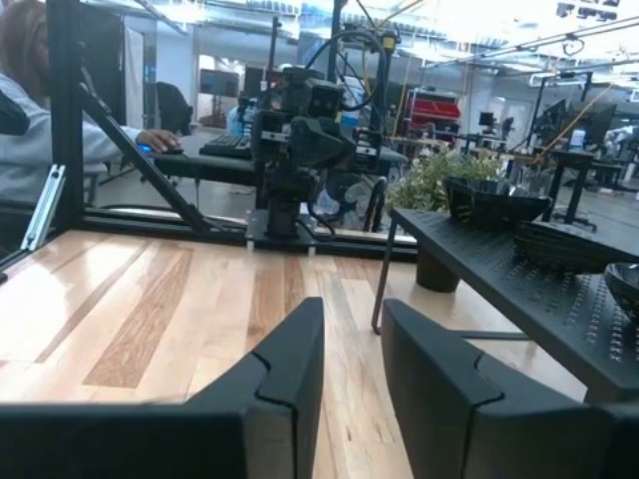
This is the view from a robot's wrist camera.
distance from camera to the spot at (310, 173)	28 inches
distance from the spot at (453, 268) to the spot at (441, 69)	167 inches
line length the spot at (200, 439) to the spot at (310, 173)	28 inches
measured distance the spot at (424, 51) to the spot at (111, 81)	108 inches
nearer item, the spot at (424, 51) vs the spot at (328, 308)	The spot at (328, 308)
